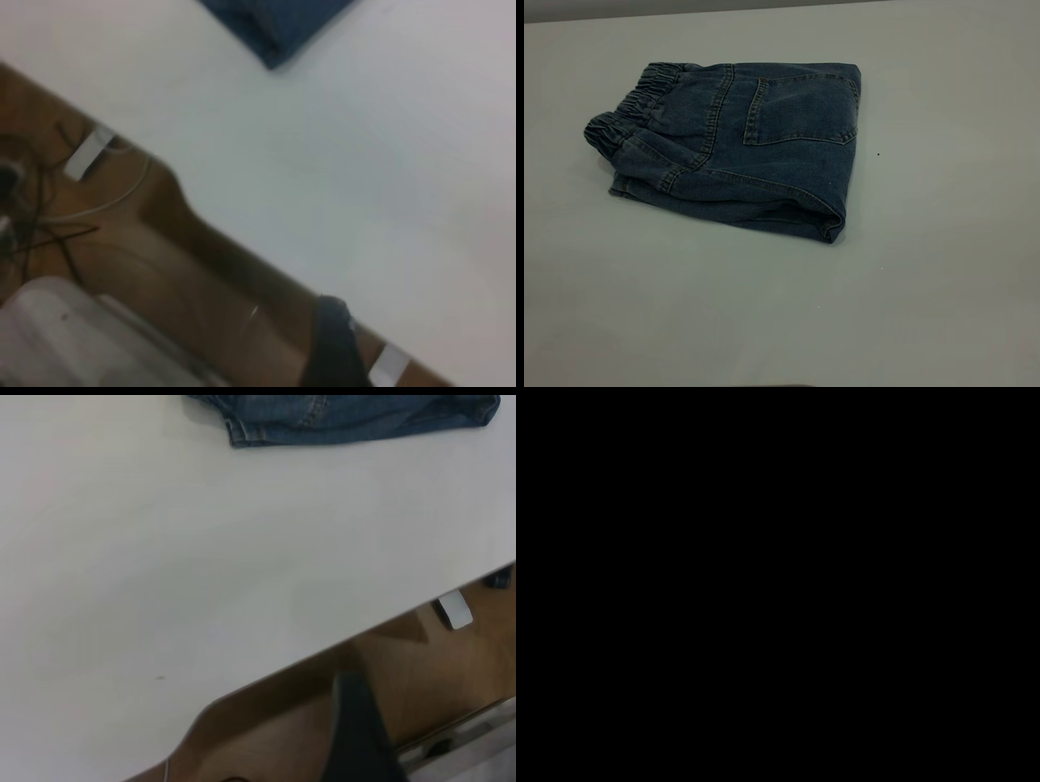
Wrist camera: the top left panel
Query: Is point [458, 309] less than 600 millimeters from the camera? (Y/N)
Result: Y.
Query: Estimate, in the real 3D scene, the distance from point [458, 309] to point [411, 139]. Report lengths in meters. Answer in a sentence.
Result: From point [458, 309] to point [411, 139] it is 0.141 meters.
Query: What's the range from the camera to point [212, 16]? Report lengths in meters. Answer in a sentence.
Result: In this image, the depth of point [212, 16] is roughly 0.472 meters.
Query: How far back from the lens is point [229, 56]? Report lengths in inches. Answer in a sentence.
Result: Point [229, 56] is at a depth of 18.0 inches.
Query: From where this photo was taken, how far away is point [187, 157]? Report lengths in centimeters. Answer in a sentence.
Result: Seen from the camera, point [187, 157] lies at a depth of 43.3 centimeters.
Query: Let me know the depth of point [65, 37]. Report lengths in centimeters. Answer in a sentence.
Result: Point [65, 37] is at a depth of 48.6 centimeters.
